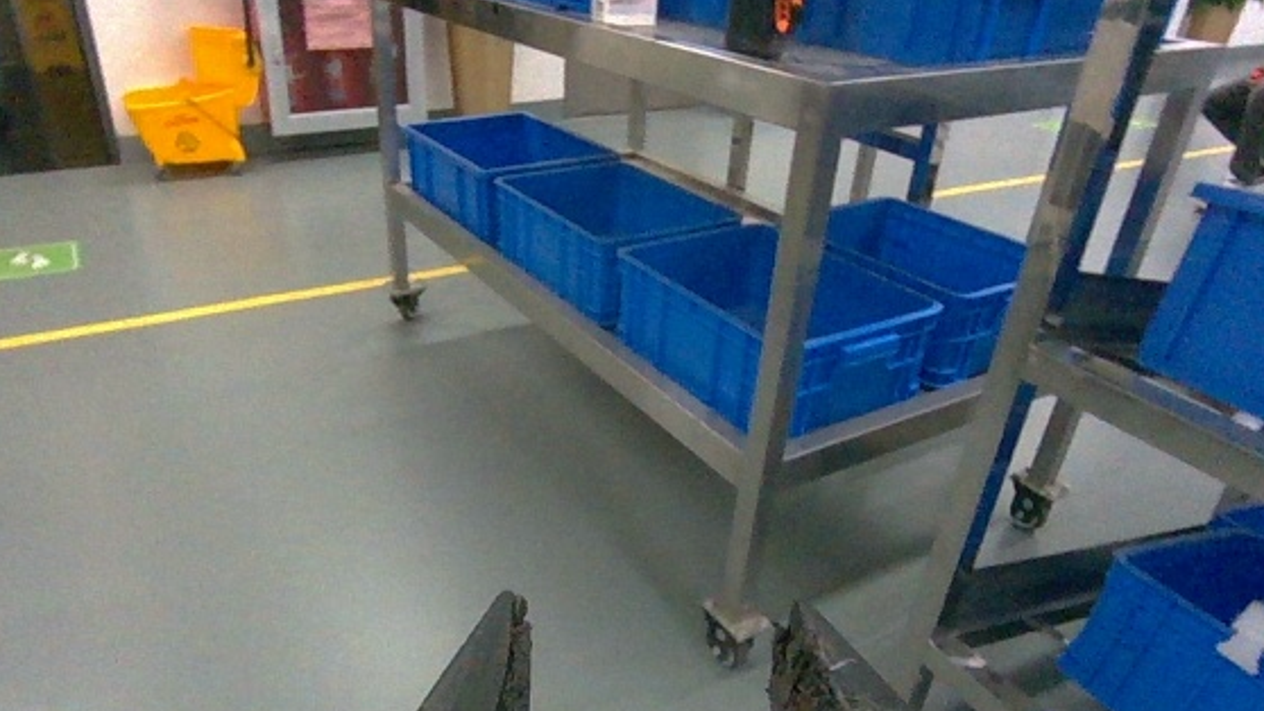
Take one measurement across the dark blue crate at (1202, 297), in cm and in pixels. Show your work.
True size ≈ 19.0 cm
Edge pixels: (1202, 184), (1202, 390)
Apparent size = 390 − 184 = 206 px
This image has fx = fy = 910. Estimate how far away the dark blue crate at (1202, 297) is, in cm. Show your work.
Distance from the camera = focal length × true size ÷ apparent size = 910 × 19.0 ÷ 206 = 83.9 cm
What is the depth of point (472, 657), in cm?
8.7
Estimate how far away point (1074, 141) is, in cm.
84.3
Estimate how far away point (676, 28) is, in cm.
141.2
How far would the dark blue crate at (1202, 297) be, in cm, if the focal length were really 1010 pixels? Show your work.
Distance from the camera = focal length × true size ÷ apparent size = 1010 × 19.0 ÷ 206 = 93.2 cm
